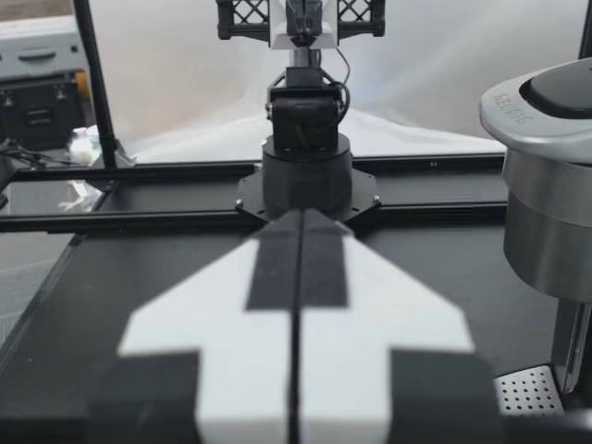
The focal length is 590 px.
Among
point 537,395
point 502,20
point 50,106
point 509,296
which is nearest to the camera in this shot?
point 537,395

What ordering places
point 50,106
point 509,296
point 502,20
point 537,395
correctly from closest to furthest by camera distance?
point 537,395 < point 509,296 < point 502,20 < point 50,106

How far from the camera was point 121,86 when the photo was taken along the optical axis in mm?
962

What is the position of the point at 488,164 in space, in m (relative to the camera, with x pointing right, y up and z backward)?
(0.306, 0.104, -0.923)

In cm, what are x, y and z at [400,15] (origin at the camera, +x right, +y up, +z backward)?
(17.9, 35.9, -98.2)

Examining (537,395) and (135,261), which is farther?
(135,261)

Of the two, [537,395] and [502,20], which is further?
[502,20]

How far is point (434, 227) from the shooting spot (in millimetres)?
769

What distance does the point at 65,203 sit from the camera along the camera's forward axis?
86.7cm

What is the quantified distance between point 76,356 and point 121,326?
57 mm

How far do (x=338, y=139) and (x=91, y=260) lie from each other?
348 millimetres

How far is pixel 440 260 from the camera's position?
2.284 feet

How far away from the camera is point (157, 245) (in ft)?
2.470

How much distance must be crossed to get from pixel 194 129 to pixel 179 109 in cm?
4.2

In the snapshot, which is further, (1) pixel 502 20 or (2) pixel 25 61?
(2) pixel 25 61

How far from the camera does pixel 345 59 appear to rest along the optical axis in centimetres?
104.8

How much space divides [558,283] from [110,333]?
17.23 inches

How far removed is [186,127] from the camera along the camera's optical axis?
3.353ft

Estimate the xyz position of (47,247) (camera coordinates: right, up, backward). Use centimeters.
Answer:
(-31.6, -2.2, -75.7)

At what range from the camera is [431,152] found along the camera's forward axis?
966 millimetres

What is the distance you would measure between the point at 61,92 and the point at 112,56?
5.278 feet

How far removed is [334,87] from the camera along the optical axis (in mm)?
718

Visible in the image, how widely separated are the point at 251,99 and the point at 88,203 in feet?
1.073
